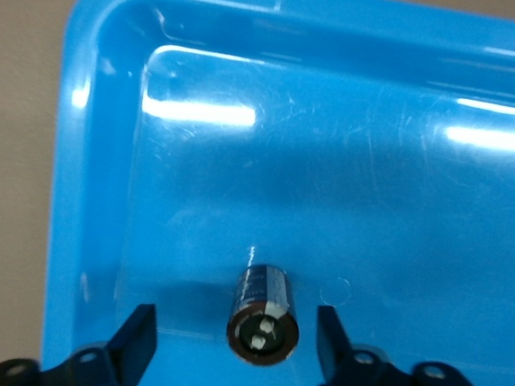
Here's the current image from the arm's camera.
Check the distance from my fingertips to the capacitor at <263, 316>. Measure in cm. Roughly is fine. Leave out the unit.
3
